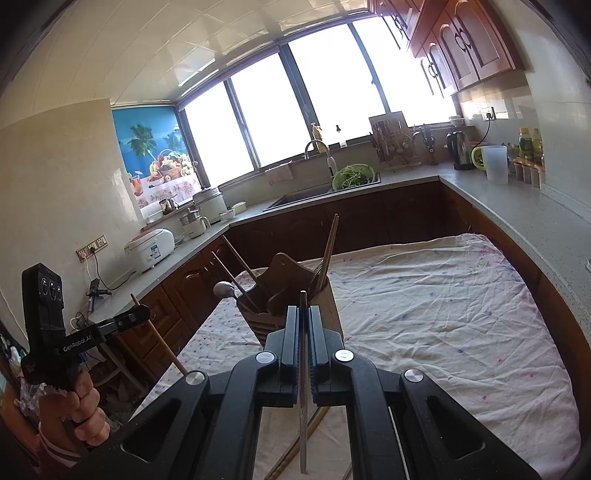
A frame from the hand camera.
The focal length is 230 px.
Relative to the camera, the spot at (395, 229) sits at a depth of 1.3 m.
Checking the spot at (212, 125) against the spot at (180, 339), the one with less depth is the spot at (180, 339).
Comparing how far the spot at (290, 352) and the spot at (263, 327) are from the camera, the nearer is the spot at (290, 352).
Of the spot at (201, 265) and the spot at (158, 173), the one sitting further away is the spot at (158, 173).
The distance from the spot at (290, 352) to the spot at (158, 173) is 2.3 m.
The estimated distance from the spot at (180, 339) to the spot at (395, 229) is 1.4 m.
